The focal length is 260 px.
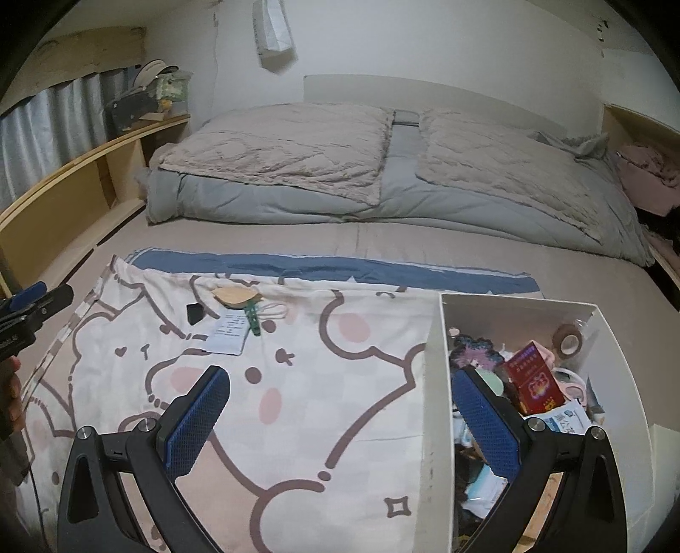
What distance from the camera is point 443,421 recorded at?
18.5 centimetres

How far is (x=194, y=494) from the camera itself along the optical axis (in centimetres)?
18.4

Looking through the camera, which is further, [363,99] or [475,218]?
[363,99]

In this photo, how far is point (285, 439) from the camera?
9.70 inches

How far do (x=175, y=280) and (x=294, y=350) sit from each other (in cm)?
29.2

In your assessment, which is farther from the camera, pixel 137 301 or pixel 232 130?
pixel 232 130

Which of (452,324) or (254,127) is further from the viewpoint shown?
(254,127)

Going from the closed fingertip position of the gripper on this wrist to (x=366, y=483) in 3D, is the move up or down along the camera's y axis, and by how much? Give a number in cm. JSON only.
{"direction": "down", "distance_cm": 15.0}

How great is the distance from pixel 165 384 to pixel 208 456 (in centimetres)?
12.5

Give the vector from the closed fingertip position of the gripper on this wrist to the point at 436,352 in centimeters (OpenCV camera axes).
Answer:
(9.7, 2.2, 11.9)

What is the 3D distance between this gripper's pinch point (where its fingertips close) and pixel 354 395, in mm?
177

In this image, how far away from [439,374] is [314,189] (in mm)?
510

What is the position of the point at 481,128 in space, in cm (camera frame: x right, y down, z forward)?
(43.9, -50.9, 60.4)

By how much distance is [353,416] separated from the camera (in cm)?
26.7

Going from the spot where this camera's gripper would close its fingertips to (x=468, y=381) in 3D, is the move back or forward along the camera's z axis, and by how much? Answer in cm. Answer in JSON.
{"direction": "back", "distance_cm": 4.0}

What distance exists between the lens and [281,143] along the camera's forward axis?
0.602 meters

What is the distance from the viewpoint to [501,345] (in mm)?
282

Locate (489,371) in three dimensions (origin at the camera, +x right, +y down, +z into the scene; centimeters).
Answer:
(15.4, 8.0, 23.1)

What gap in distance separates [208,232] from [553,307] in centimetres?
69.1

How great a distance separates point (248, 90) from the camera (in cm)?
71.6

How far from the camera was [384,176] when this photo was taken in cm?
60.5

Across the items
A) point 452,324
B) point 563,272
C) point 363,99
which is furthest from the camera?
point 363,99

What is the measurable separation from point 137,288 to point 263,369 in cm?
33.3

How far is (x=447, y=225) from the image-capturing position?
0.591 m

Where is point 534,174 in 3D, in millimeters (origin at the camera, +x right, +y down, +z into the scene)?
(539, -328, 520)

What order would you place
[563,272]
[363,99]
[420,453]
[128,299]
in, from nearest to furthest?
1. [420,453]
2. [128,299]
3. [563,272]
4. [363,99]

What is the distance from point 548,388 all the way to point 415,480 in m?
0.164
